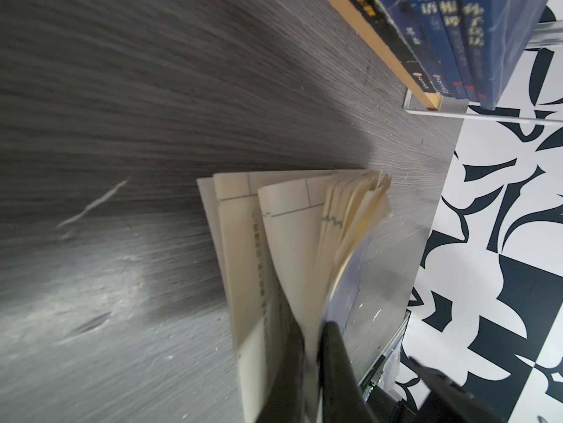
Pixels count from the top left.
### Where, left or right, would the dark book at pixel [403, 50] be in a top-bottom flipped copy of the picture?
right

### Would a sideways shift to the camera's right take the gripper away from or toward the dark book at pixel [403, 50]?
toward

